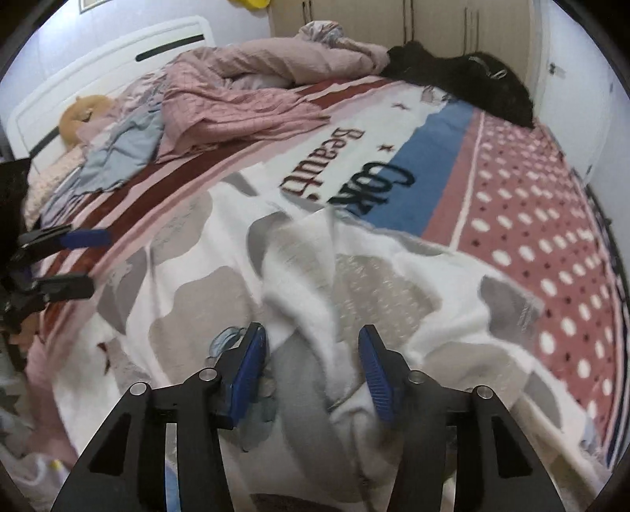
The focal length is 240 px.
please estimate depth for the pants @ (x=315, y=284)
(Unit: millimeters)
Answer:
The pants @ (x=315, y=284) sits about 129 mm away.
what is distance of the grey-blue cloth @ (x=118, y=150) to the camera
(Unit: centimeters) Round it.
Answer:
Around 39 cm.
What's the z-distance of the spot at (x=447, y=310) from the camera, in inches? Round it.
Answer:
5 in or so.
